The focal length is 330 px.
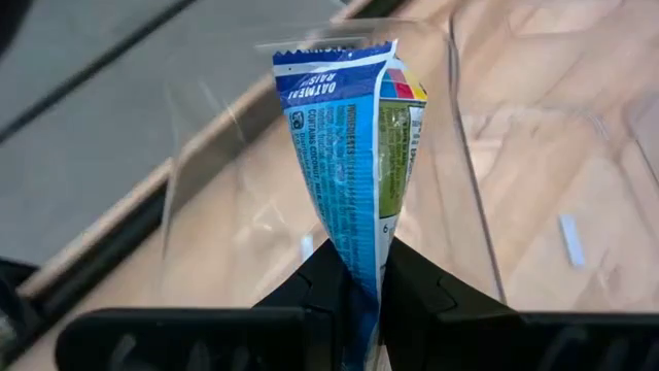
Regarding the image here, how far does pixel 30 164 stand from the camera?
113.7 cm

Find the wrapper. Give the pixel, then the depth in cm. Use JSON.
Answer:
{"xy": [356, 253], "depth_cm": 7.8}

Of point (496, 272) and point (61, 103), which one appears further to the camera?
point (61, 103)

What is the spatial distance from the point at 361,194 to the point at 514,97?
0.956 ft

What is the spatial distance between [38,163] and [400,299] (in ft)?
4.872

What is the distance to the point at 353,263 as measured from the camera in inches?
3.10

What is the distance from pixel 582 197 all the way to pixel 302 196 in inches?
8.70

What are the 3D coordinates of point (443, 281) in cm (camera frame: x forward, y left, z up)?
(7.0, -2.3, -2.0)

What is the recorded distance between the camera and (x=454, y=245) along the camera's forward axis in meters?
0.248

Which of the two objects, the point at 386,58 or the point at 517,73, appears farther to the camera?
the point at 517,73

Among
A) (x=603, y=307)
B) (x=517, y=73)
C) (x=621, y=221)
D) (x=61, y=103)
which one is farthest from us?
(x=61, y=103)

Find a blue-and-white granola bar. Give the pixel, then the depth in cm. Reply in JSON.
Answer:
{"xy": [345, 134], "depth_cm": 7.4}

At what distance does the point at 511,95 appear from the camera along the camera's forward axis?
0.304 meters

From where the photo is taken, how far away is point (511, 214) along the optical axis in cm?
25.6

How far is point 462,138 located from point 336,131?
9.53 inches

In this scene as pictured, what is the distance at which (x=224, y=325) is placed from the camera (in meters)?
0.035

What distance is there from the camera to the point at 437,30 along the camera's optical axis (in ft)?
1.127

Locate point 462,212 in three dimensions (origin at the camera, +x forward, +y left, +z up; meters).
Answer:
(0.259, -0.102, -0.019)

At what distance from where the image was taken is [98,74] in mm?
1282
